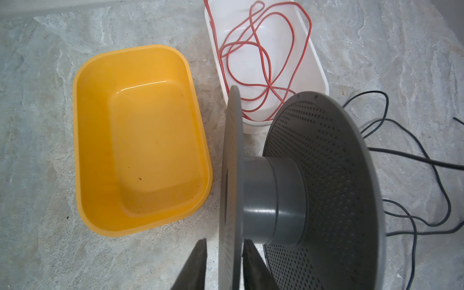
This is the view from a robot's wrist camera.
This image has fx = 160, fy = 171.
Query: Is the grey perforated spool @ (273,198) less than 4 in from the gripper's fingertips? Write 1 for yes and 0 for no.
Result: 1
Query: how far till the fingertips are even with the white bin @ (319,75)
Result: 21.7 cm
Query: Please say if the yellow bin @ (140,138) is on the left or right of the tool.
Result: left
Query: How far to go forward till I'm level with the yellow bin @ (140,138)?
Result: 19.8 cm
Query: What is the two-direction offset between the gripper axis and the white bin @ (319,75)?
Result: 15.4 cm to the right, 7.8 cm up
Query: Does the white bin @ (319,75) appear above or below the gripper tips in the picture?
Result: above
